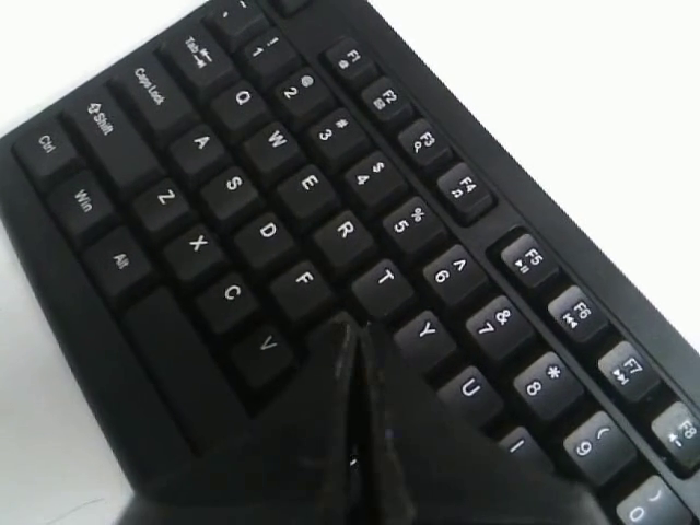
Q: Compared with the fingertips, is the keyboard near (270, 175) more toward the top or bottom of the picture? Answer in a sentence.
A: The keyboard near (270, 175) is closer to the top edge than the fingertips.
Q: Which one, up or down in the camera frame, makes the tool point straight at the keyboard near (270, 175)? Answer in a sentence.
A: Head up to aim at the keyboard near (270, 175).
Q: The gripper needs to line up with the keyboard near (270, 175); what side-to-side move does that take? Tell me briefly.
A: Estimate: 25 mm left.
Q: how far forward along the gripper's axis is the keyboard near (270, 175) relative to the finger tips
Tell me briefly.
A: Roughly 63 mm ahead of the tips.
